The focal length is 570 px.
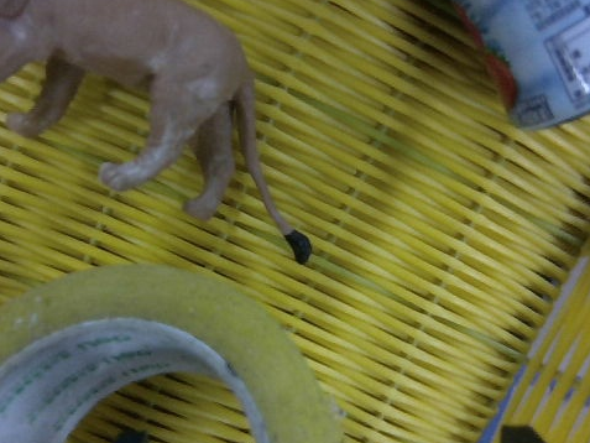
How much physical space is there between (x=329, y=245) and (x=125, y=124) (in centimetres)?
7.5

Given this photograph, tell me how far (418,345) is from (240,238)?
0.237 ft

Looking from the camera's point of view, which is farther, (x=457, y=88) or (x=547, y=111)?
(x=457, y=88)

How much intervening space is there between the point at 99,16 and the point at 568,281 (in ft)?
0.546

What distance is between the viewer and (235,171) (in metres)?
0.182

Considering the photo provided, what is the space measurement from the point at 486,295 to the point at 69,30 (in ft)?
0.492

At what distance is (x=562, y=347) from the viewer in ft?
0.625

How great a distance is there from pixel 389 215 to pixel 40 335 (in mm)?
110

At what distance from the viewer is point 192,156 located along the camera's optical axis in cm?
18.0

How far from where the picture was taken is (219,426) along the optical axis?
0.635ft

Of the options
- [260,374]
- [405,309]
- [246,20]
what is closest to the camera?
[260,374]

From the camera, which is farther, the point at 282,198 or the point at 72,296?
the point at 282,198

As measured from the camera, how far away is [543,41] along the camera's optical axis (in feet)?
0.454

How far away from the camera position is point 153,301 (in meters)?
0.134

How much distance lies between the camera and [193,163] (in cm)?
18.1

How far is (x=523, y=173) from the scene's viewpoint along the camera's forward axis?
190 millimetres

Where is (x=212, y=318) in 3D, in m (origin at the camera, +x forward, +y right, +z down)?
(0.132, -0.019, 0.022)

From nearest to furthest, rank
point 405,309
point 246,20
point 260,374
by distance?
point 260,374 < point 246,20 < point 405,309

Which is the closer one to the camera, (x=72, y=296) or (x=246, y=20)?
(x=72, y=296)

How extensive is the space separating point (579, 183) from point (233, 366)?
13.1 cm

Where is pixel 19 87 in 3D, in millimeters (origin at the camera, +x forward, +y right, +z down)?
(171, -83, -40)

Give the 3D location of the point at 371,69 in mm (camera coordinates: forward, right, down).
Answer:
(179, 24, -47)

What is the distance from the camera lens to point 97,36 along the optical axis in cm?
14.2
